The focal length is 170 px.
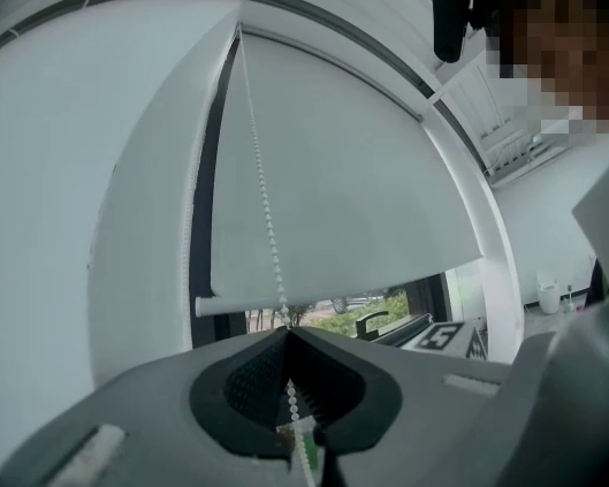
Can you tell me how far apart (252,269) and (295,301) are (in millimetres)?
75

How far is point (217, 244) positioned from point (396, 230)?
0.388 m

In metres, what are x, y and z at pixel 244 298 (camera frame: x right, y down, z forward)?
(-0.078, 0.074, 0.214)

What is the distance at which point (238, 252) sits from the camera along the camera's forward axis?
229 mm

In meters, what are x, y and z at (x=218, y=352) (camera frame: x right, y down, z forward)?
(-0.040, 0.052, 0.068)

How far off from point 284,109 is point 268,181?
0.839 ft

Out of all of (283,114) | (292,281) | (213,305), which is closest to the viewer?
(213,305)

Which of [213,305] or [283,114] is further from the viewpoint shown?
[283,114]

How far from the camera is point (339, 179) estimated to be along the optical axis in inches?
14.34

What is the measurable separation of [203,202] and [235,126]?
17.3 centimetres

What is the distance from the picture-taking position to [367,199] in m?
0.385

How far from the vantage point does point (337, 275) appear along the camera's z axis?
285mm

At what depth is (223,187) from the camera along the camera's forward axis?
24.6 centimetres

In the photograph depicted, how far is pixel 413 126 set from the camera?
0.973 m

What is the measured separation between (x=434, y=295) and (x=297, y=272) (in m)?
0.580

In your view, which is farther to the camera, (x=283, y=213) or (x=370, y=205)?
(x=370, y=205)

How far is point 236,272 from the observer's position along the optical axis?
220mm

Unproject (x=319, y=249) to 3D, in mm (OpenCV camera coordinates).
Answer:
(25, 9, 284)

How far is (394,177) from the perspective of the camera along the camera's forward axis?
49.2cm

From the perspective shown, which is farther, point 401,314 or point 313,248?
point 401,314

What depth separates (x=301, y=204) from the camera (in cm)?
29.6

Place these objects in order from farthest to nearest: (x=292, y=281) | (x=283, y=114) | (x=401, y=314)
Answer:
1. (x=401, y=314)
2. (x=283, y=114)
3. (x=292, y=281)

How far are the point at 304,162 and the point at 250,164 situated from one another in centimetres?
11.3
